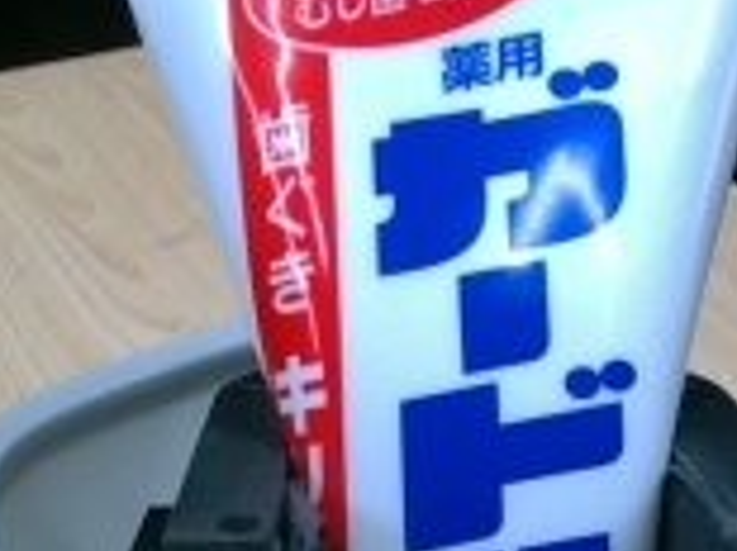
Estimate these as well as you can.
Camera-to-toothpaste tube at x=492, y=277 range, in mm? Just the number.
74
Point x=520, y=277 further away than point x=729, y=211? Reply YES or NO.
NO
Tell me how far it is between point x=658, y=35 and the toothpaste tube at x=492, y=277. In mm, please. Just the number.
20
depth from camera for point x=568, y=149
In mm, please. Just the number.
73
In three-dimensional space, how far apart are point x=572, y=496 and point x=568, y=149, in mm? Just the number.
26
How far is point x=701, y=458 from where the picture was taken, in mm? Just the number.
80
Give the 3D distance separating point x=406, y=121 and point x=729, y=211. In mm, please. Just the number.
380
